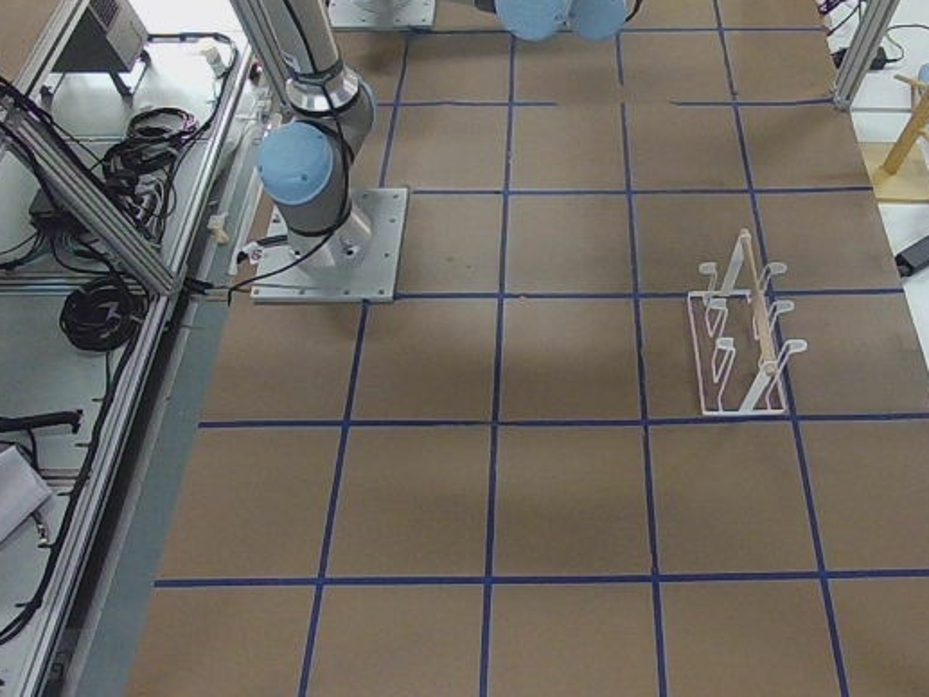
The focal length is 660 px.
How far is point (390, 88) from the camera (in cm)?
144.3
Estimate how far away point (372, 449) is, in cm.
104.2
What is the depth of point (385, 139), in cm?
136.9
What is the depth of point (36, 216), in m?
2.014
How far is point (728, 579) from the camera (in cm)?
94.1
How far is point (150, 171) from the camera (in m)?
2.169
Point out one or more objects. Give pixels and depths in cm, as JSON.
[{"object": "wooden mug tree stand", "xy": [901, 169], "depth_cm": 140.0}, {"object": "black power adapter", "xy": [926, 250], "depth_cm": 129.1}, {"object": "white wire cup rack", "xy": [741, 354], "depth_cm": 111.1}]
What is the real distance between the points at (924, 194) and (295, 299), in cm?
126.0
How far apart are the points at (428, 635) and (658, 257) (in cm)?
72.6
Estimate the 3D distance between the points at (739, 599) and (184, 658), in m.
0.763
